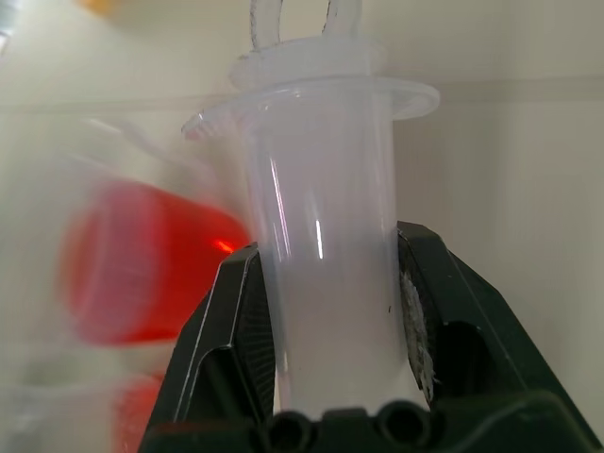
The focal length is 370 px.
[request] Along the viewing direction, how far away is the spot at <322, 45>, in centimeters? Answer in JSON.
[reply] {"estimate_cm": 7.7}
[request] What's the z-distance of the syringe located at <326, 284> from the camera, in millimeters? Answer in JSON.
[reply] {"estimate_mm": 80}
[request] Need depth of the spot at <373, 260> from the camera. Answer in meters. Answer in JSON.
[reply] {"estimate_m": 0.080}
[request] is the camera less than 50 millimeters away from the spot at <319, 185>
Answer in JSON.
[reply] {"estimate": false}
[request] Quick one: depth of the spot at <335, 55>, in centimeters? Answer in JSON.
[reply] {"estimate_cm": 7.8}
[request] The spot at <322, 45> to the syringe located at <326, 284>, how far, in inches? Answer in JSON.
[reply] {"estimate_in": 2.0}
